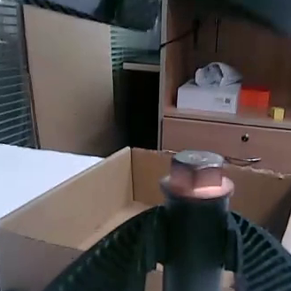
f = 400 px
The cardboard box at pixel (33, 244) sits 21 centimetres from the camera.
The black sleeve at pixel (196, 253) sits 11 centimetres from the camera.
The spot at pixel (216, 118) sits 94 centimetres from the camera.
